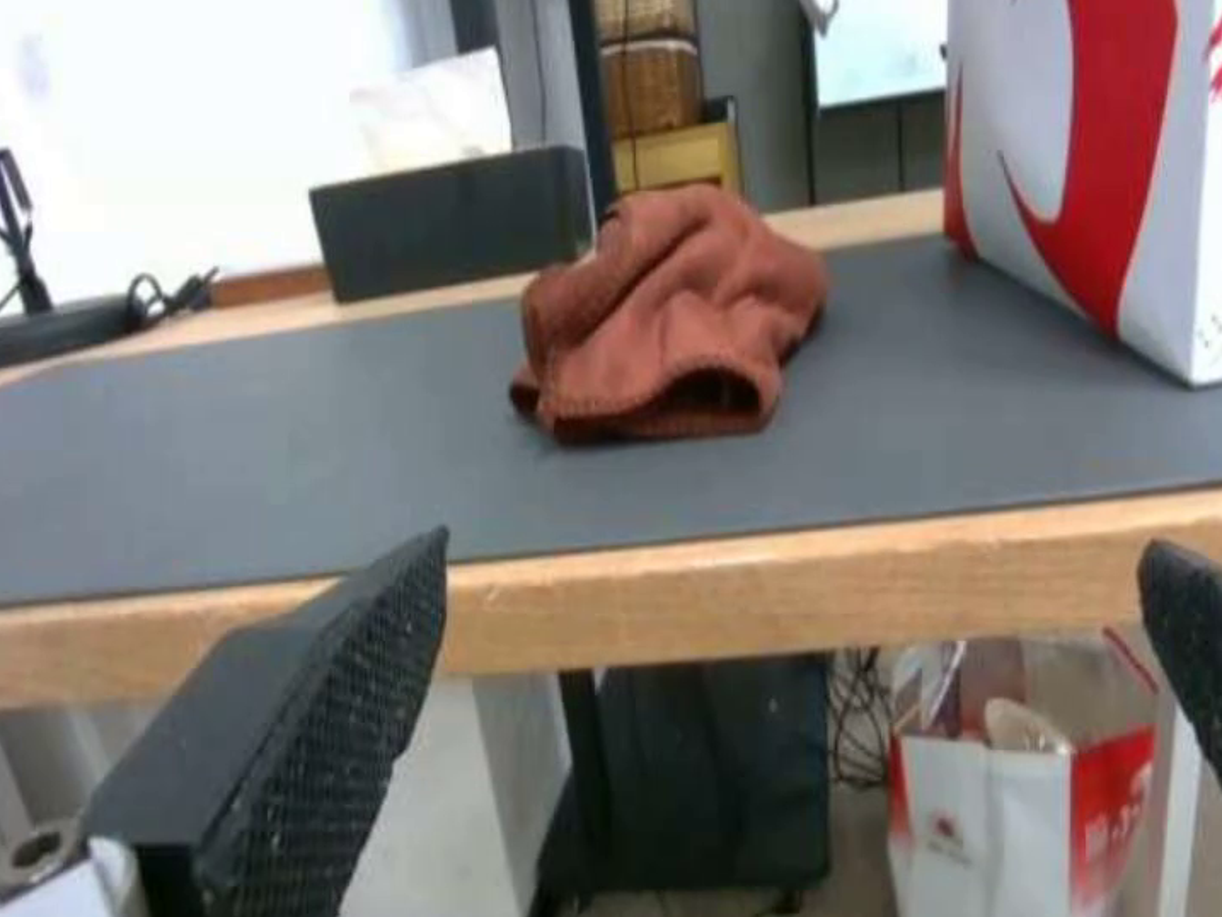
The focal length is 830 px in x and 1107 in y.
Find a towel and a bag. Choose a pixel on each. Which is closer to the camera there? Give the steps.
Towel: at (663, 336), depth ≈ 30.4 cm
Bag: at (1026, 762), depth ≈ 90.9 cm
Depths: 30.4 < 90.9
Closer to the camera: towel
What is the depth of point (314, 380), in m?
0.481
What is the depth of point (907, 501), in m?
0.224
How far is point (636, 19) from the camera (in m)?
2.222
